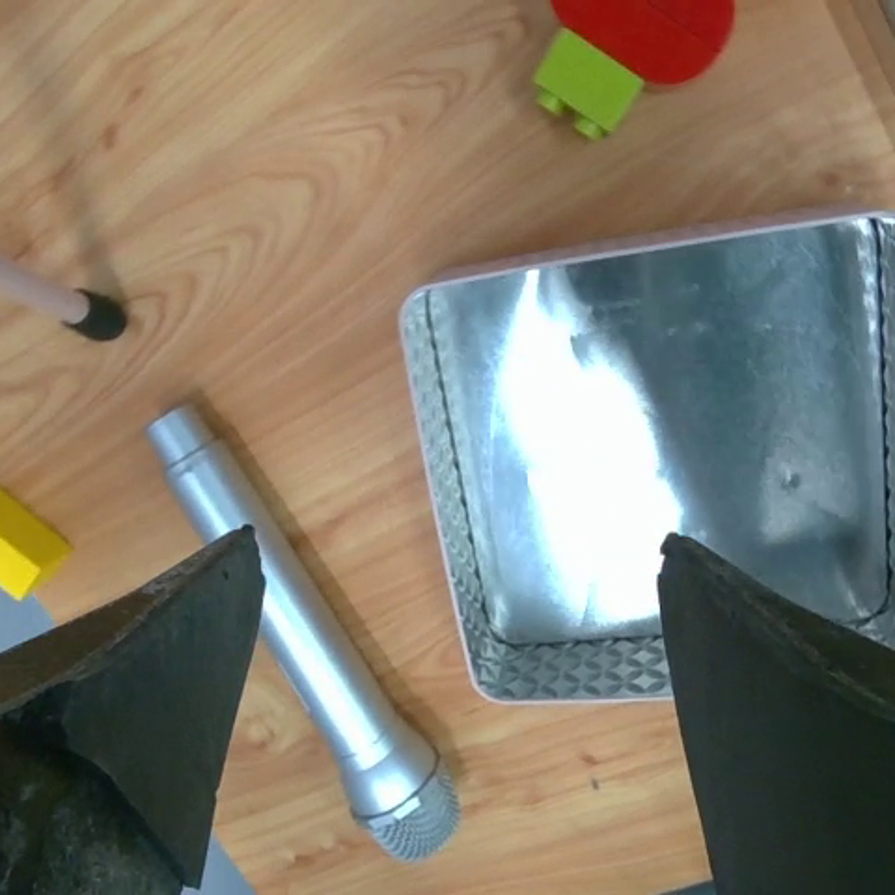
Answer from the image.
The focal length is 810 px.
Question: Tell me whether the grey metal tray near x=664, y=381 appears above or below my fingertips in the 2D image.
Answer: above

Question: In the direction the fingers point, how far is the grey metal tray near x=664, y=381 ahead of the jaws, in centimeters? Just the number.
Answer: 14.5

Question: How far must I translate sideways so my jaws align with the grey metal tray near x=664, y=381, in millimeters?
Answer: right 79

